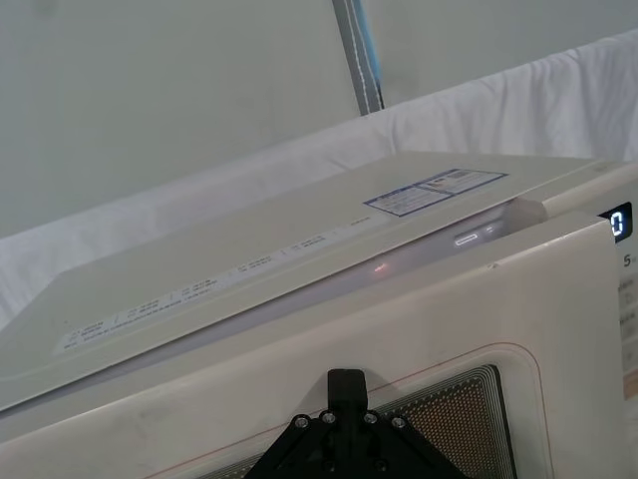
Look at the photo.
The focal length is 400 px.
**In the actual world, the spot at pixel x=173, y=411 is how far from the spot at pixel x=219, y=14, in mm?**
702 millimetres

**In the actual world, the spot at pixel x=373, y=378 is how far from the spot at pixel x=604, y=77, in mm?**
744 millimetres

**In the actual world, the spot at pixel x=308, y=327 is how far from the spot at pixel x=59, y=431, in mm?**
112 millimetres

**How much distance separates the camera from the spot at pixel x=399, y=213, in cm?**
27.8 centimetres

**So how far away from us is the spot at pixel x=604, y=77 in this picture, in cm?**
66.2 centimetres

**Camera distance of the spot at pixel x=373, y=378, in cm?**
17.9 centimetres

